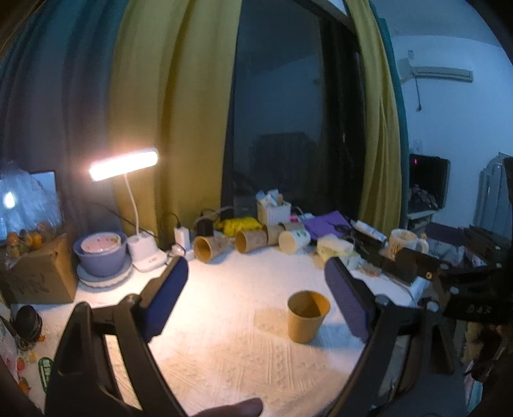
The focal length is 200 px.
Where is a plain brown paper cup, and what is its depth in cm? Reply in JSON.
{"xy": [248, 241], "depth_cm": 56.6}
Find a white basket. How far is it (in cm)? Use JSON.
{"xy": [269, 216], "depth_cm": 66.5}
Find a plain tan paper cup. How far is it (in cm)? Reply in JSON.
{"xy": [308, 307], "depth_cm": 30.4}
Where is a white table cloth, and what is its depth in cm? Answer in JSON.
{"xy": [223, 348], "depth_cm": 26.1}
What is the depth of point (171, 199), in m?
0.551
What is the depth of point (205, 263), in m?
0.526
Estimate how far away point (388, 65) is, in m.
0.871
